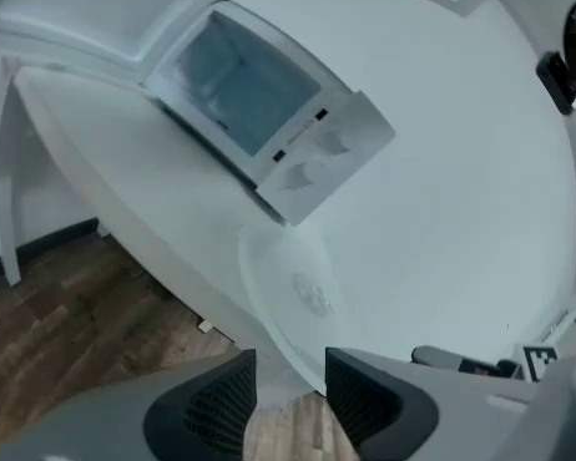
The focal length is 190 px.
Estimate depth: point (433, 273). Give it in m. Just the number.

0.736

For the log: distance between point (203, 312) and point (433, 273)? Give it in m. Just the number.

0.978

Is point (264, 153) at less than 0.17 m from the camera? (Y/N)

N

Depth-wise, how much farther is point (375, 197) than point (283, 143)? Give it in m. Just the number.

0.341

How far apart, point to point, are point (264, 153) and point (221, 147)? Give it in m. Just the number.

0.080

